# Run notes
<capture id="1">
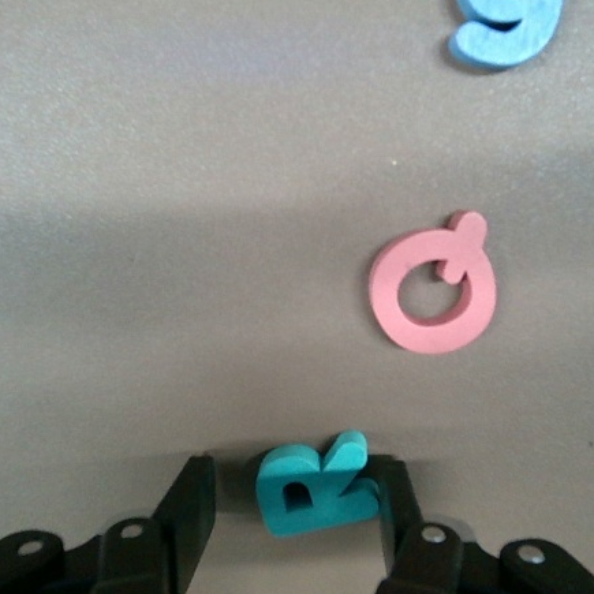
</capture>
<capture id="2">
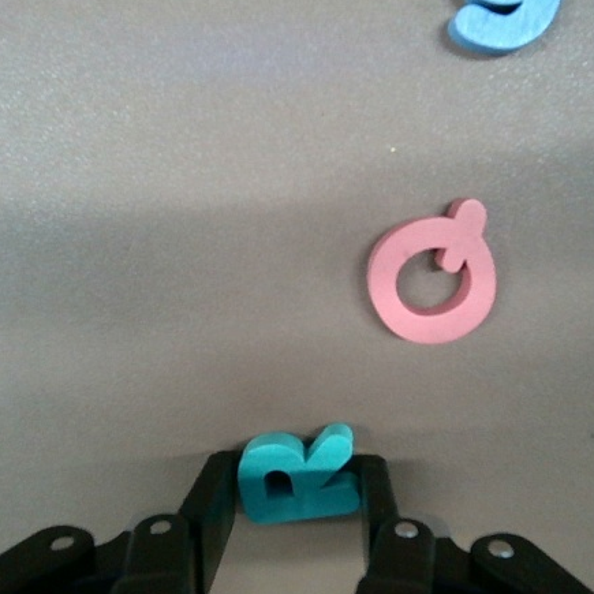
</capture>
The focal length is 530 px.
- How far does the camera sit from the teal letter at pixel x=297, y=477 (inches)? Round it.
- Roughly 6 in.
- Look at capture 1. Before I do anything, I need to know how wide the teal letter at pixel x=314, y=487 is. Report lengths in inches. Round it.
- Roughly 1 in.
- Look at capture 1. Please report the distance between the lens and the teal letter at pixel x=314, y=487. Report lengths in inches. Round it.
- Roughly 6 in.
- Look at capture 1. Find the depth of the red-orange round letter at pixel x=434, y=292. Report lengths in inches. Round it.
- Roughly 6 in.
